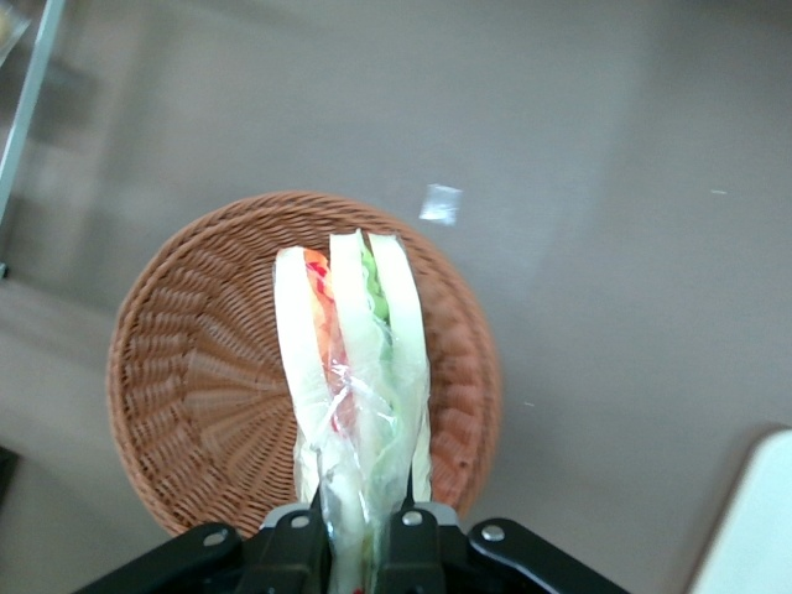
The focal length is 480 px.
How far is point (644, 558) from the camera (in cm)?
39.0
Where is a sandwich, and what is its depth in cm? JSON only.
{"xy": [353, 373], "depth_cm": 14.1}
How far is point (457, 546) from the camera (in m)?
0.111
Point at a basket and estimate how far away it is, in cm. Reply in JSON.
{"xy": [198, 395], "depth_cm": 40.3}
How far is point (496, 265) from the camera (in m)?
0.390
